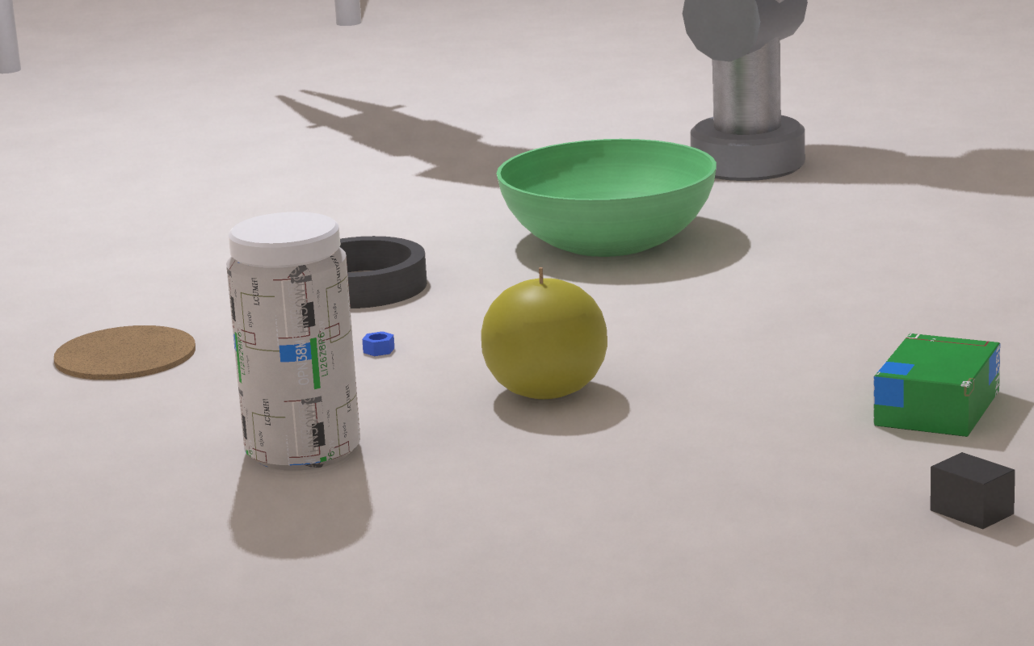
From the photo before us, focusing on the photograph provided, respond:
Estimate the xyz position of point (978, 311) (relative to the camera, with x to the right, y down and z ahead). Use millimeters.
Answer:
(318, -8, 1605)

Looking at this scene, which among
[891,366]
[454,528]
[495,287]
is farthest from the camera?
[495,287]

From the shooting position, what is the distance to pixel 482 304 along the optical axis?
1671 millimetres

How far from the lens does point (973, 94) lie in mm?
2156

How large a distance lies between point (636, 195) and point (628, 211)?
0.141 meters

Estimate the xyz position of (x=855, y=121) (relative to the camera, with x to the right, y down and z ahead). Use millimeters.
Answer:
(303, -180, 2088)

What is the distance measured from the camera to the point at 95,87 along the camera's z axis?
2.357 metres

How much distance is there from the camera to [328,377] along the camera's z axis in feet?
4.538

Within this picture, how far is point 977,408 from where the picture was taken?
4.639 ft

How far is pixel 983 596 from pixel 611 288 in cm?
54.3

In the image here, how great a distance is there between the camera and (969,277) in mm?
1673

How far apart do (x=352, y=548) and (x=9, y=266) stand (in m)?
0.621

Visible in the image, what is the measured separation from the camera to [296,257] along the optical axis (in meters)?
1.354

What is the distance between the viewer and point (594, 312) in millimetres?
1469

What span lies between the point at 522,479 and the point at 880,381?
22.7cm

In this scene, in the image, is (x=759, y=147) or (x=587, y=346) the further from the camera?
(x=759, y=147)

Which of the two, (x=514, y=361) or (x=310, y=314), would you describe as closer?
(x=310, y=314)
